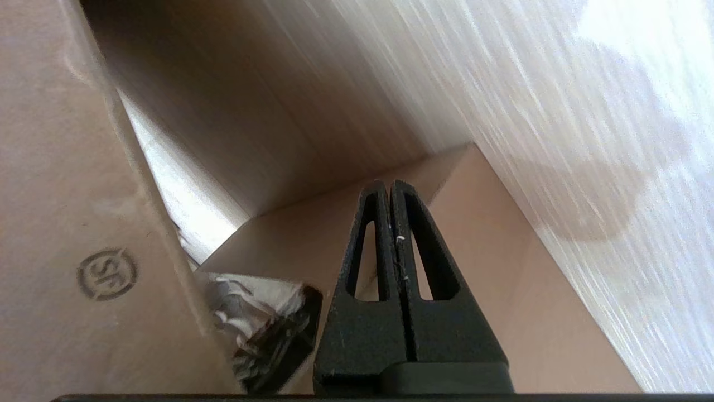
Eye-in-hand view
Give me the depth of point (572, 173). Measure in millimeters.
Looks like 128 millimeters.
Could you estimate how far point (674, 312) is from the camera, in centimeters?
The camera is 14.4 centimeters from point (674, 312).
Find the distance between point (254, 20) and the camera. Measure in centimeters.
Looks like 17.2 centimeters.
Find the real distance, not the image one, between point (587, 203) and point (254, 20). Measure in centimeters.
Straight line: 16.5 centimeters.
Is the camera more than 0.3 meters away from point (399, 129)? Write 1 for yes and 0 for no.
0
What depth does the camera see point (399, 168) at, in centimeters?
Looks like 18.1 centimeters.
